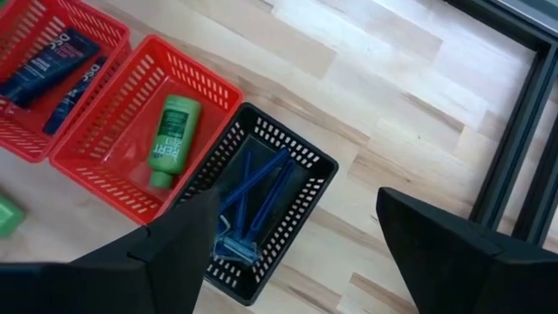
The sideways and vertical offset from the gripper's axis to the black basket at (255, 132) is 4cm left and 3cm down.
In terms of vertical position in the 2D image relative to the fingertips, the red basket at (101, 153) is further up.
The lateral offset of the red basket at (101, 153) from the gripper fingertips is 20cm left.
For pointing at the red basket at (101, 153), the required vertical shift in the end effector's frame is down.
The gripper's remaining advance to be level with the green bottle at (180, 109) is 20cm.
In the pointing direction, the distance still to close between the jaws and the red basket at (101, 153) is 19cm.
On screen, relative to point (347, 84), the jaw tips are lower.
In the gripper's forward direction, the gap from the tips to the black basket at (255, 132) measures 21cm.
